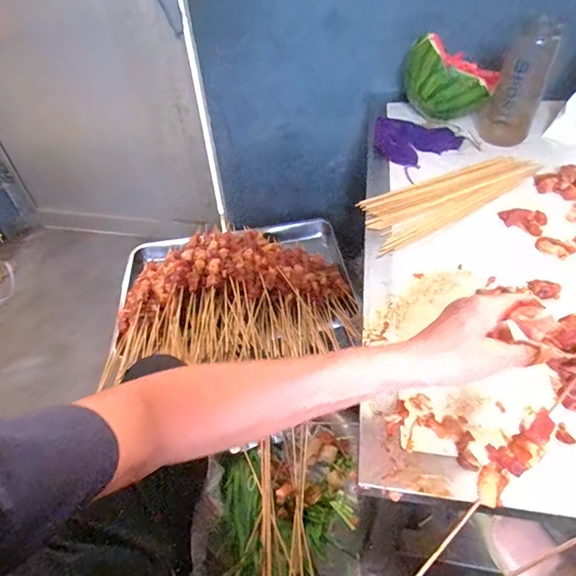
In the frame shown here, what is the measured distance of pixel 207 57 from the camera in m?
1.046

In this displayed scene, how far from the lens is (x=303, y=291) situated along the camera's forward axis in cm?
75.4

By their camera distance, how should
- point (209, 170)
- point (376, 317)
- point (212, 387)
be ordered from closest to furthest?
point (212, 387)
point (376, 317)
point (209, 170)

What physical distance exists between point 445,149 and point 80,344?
1.132 meters

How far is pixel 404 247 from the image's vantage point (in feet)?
1.901

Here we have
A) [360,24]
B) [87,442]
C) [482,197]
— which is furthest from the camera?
[360,24]

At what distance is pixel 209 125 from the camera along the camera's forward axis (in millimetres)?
1198

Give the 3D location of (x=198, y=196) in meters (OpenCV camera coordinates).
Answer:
(-0.301, -0.306, 1.364)

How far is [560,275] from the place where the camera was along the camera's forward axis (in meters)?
0.530

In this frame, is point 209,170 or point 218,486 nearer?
point 218,486

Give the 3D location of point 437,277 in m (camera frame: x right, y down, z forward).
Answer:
(0.192, -0.013, 0.536)

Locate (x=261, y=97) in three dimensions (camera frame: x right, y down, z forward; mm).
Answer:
(-71, -513, 1105)

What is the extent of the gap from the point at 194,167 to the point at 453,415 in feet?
3.784

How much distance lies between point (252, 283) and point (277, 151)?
0.581 m

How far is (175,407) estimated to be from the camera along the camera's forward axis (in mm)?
325

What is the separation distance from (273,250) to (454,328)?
0.478 m

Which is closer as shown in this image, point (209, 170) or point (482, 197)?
point (482, 197)

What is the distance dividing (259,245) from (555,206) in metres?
0.481

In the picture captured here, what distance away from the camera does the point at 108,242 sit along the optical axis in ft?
4.652

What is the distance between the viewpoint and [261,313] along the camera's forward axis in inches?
28.45

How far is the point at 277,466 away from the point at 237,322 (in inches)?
9.43

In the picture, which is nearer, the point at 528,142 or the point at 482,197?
the point at 482,197

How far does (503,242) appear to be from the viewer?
575mm
